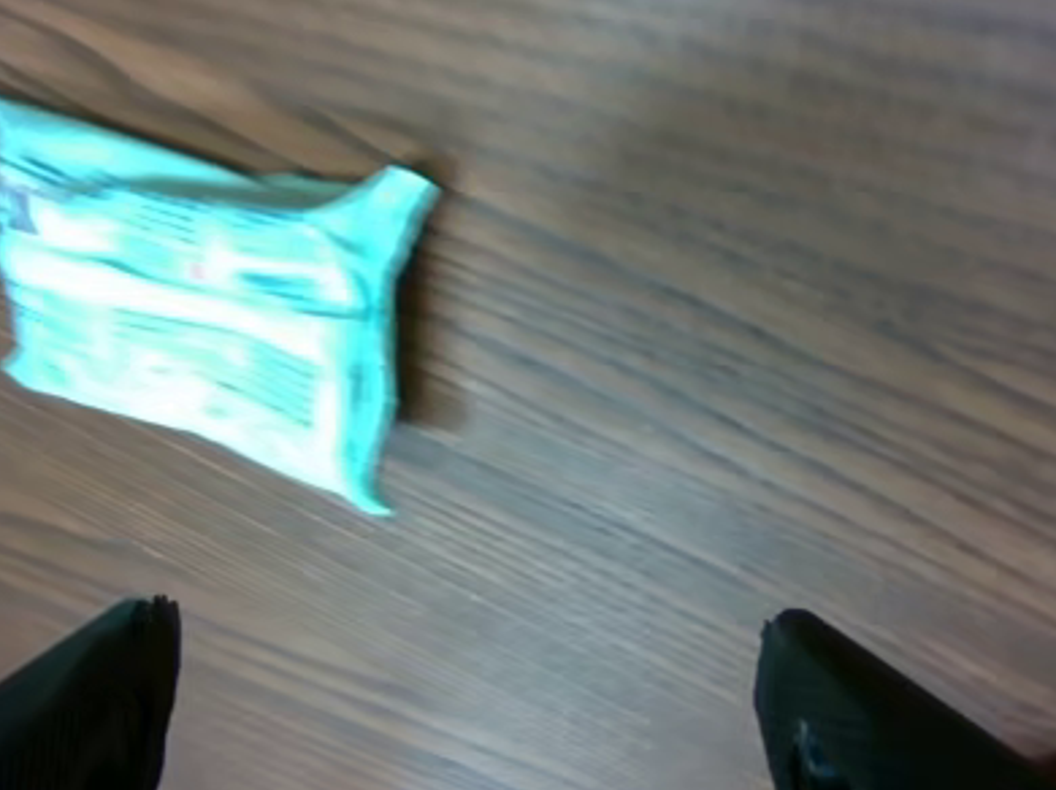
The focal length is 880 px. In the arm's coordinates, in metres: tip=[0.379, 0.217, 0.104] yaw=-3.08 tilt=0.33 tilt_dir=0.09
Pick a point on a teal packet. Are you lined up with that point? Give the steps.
Teal packet: at (201, 277)
Spot straight below the gripper: (634, 288)
Offset right in the image ~ -0.092 m
Offset up in the image ~ -0.001 m
Image right, in the arm's axes = (cos(yaw), sin(yaw)) = (cos(-3.08), sin(-3.08)) = (-0.998, -0.062)
Image up, in the arm's axes = (-sin(yaw), cos(yaw)) = (0.062, -0.998)
Move = offset right * image right + offset up * image up = -0.092 * (-0.998, -0.062) + (-0.001) * (0.062, -0.998) = (0.092, 0.007) m
New position = tip + move = (0.379, 0.217) + (0.092, 0.007) = (0.471, 0.224) m
Length of the move = sqrt(0.092**2 + 0.007**2) = 0.092 m
Lined up (within 0.02 m)? 0.092 >= 0.02, so no
